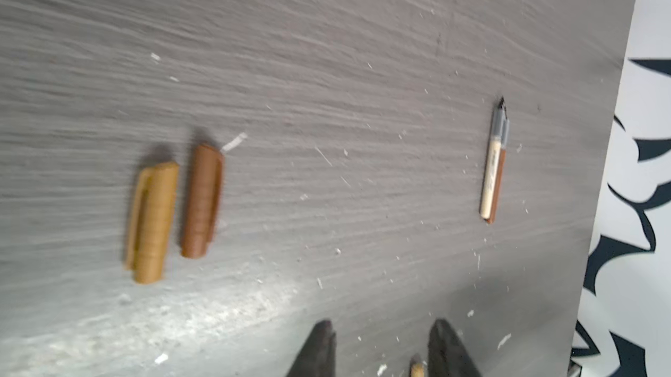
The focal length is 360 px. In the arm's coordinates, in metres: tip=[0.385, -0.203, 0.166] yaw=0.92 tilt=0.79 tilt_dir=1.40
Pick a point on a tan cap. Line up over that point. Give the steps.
Tan cap: pixel (150, 221)
Going straight down, the gripper lands at: (212, 214)
Error right in the picture ≈ -0.028 m
Error up in the picture ≈ 0.002 m
Picture right, in the arm's axes = (cos(yaw), sin(yaw)) = (cos(0.92), sin(0.92)) = (0.606, 0.796)
Picture up, in the arm's axes = (-sin(yaw), cos(yaw)) = (-0.796, 0.606)
Move = error right × picture right + error up × picture up = -0.028 × (0.606, 0.796) + 0.002 × (-0.796, 0.606) = (-0.019, -0.021) m
New position = tip + move = (0.385, -0.203) + (-0.019, -0.021) = (0.366, -0.224) m
Length of the move = √((-0.019)² + (-0.021)²) = 0.028 m
Lined up already (within 0.02 m)? 0.028 ≥ 0.02, so no
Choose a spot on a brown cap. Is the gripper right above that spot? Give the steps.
Brown cap: pixel (203, 202)
Going straight down, the gripper lands at: (212, 214)
Error right in the picture ≈ -0.004 m
Error up in the picture ≈ 0.007 m
Picture right, in the arm's axes = (cos(yaw), sin(yaw)) = (cos(0.92), sin(0.92)) = (0.606, 0.796)
Picture up, in the arm's axes = (-sin(yaw), cos(yaw)) = (-0.796, 0.606)
Move = error right × picture right + error up × picture up = -0.004 × (0.606, 0.796) + 0.007 × (-0.796, 0.606) = (-0.008, 0.001) m
New position = tip + move = (0.385, -0.203) + (-0.008, 0.001) = (0.377, -0.202) m
Length of the move = √((-0.008)² + 0.001²) = 0.008 m
Lined up (within 0.02 m)? 0.008 < 0.02, so yes
